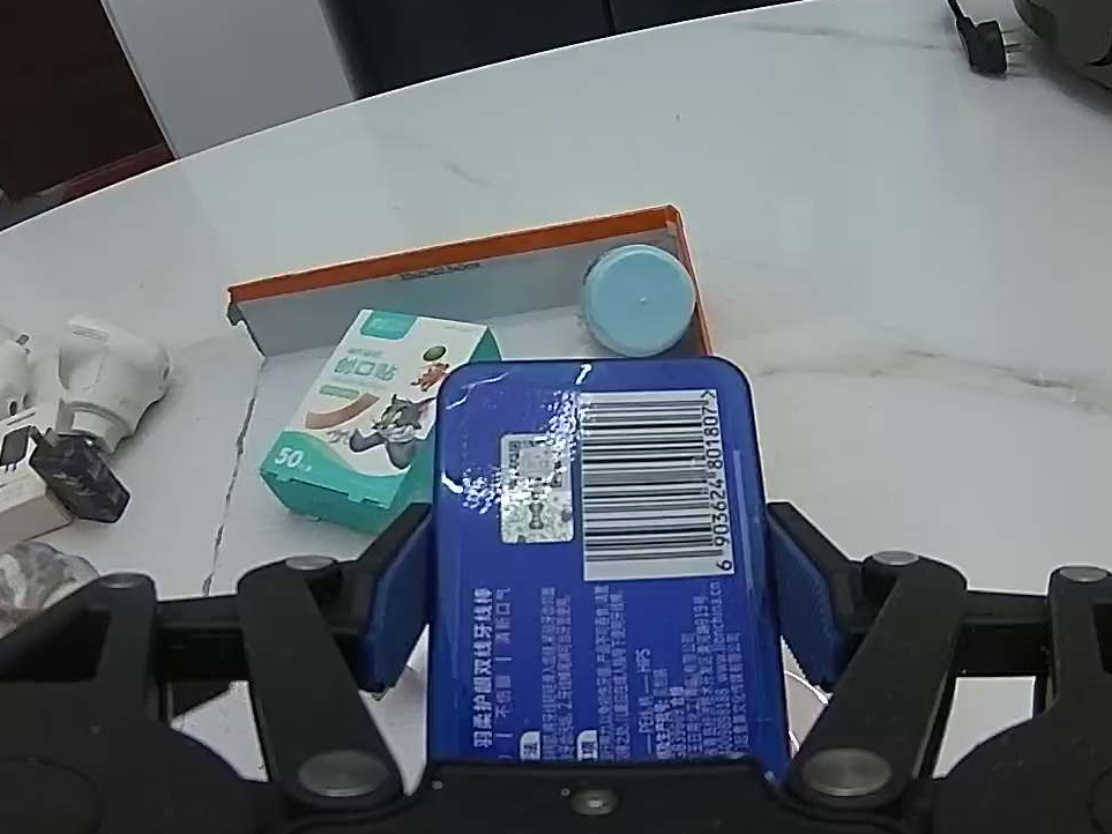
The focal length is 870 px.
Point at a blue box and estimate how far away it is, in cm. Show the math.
Pixel: (604, 609)
Edges: (435, 560), (766, 567)
Size in pixels = √((766 − 435)² + (567 − 560)²) = 331 px
Actual size ≈ 4.9 cm
Distance = focal length × actual size / size in pixels = 870 × 4.9 / 331 = 12.9 cm
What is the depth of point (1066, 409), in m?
0.335
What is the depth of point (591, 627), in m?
0.118
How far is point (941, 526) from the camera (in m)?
0.309
